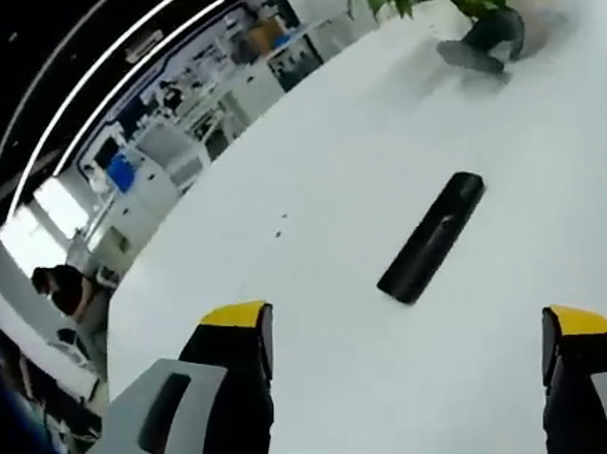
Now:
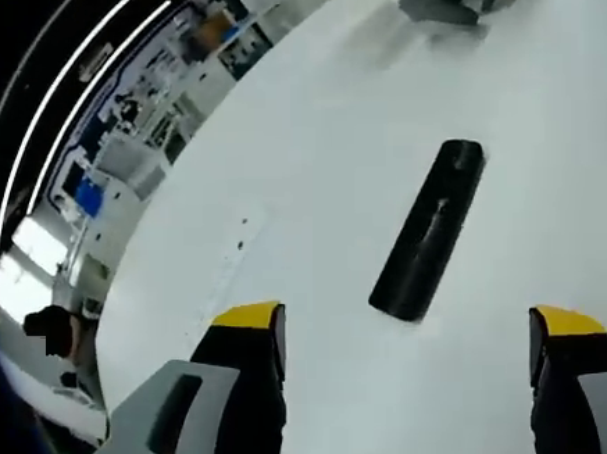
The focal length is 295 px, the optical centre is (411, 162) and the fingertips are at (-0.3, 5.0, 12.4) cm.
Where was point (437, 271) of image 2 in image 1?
[433, 269]
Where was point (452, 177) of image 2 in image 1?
[455, 201]
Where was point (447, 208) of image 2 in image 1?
[449, 224]
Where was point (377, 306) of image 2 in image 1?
[383, 289]
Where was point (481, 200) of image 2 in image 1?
[475, 221]
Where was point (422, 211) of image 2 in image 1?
[430, 222]
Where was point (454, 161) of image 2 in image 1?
[460, 190]
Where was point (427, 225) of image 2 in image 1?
[431, 233]
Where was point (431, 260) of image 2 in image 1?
[430, 259]
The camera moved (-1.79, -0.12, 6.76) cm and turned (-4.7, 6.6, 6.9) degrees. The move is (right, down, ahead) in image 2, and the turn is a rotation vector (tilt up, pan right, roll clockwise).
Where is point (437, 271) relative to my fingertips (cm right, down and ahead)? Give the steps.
Match in image 1: (433, 269)
Lens distortion: small
With the camera's turn undone = (433, 269) rotated by (4.7, -6.6, -6.9) degrees = (410, 241)
Shift in y = 241 - 271 = -30 px
Pixels from centre = 241 - 162 = 79 px
Depth = (focal length × move down - pixels from centre × move ahead) / shift = (295 × (-0.12) - 79 × 6.76) / (-30) = (-35.4 - 534.04) / (-30) = -569.44 / (-30) = 19.0 cm
Right of the camera ≈ 1.8 cm
Down from the camera ≈ 7.4 cm
Offset = (right, down, depth) - fingertips = (1.8, 7.4, 19.0) - (-0.3, 5.0, 12.4) = (2.1, 2.4, 6.6) cm
Between the fingers? no
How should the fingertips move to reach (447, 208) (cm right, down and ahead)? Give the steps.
Match in image 1: (449, 224)
Lens distortion: small
With the camera's turn undone = (449, 224) rotated by (4.7, -6.6, -6.9) degrees = (420, 196)
Shift in x = 420 - 447 = -27 px
Pixels from centre = 420 - 411 = 9 px
Depth = (focal length × move right - pixels from centre × move ahead) / shift = (295 × (-1.79) - 9 × 6.76) / (-27) = (-528.05 - 60.84) / (-27) = -588.89 / (-27) = 21.8 cm
Right of the camera ≈ 2.8 cm
Down from the camera ≈ 3.5 cm
Offset = (right, down, depth) - fingertips = (2.8, 3.5, 21.8) - (-0.3, 5.0, 12.4) = (3.1, -1.5, 9.4) cm
Between the fingers? no
